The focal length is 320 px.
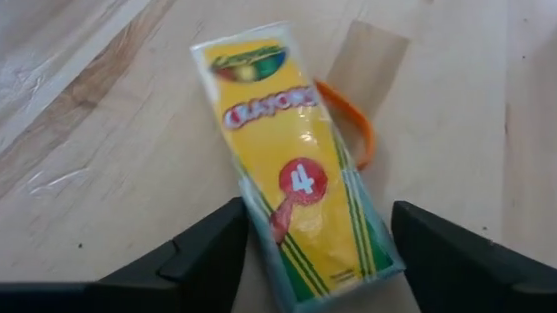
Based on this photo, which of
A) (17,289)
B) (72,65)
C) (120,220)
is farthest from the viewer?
(72,65)

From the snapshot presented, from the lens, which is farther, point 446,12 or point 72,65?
point 446,12

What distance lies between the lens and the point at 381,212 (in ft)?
0.302

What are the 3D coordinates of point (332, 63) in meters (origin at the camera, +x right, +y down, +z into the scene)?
(0.019, -0.032, 0.113)

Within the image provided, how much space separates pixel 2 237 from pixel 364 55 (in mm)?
119

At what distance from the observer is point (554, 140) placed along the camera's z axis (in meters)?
0.105

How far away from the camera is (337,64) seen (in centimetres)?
11.3

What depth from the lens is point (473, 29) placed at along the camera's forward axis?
125 mm

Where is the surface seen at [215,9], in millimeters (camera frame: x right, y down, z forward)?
(-23, -54, 120)

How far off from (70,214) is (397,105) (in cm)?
10.2

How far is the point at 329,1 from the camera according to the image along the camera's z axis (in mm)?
126

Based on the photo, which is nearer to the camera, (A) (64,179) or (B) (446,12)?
(A) (64,179)

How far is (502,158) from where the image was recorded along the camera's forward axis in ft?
0.331

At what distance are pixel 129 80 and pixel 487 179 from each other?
0.117 meters

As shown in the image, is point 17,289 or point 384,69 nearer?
point 17,289

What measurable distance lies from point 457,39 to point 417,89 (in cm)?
3.2

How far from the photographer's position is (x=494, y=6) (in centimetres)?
13.2

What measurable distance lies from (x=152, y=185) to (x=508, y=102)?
0.396 ft

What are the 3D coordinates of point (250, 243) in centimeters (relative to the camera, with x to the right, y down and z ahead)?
(-0.7, 2.3, 8.7)

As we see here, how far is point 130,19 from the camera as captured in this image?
0.115m

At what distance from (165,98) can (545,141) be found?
126 millimetres

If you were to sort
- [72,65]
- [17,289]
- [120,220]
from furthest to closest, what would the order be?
[72,65], [120,220], [17,289]

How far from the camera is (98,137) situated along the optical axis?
96mm
